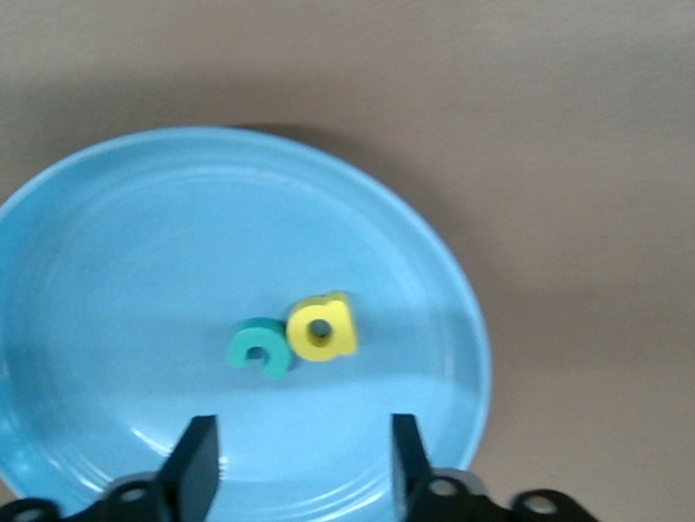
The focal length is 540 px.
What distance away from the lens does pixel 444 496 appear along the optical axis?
114mm

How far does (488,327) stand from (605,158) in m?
0.078

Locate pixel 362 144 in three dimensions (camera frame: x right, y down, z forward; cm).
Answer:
(0.5, -4.2, 19.1)

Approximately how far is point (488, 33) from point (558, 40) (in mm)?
24

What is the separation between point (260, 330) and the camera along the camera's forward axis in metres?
0.208

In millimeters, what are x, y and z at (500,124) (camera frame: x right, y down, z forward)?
(54, -48, 189)

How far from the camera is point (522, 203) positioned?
0.200 metres

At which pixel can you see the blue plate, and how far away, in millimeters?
(100, 276), 204 millimeters

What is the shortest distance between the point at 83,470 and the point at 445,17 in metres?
0.230

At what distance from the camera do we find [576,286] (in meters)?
0.212

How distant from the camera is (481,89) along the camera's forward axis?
0.605 ft

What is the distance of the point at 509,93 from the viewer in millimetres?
185

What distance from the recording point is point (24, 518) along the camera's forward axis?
10.4cm

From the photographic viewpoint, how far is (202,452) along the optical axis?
0.141 metres

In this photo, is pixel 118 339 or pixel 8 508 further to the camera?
pixel 118 339

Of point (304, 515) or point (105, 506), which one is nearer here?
point (105, 506)

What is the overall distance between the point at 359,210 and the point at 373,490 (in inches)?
4.98

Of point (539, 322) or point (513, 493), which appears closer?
point (539, 322)
